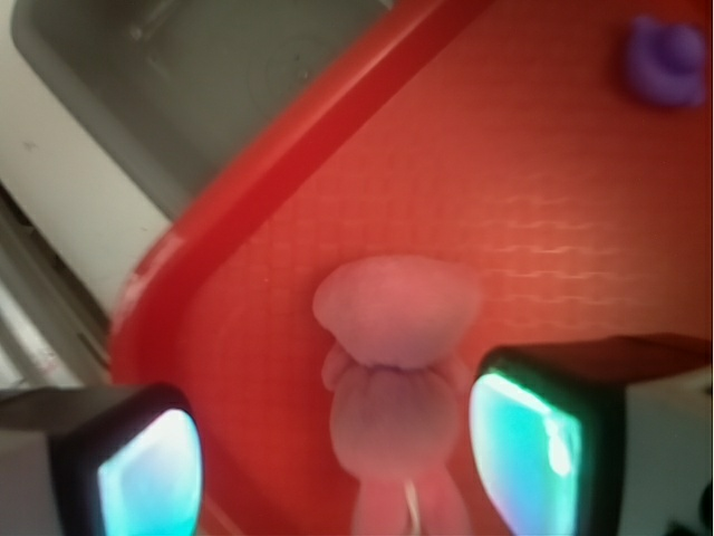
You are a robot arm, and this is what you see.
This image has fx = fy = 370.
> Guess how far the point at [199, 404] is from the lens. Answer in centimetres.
around 13.0 cm
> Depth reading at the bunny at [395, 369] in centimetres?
around 9.5 cm
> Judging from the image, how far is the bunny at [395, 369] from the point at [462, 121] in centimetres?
around 8.4 cm
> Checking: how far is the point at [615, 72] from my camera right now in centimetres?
around 11.5 cm
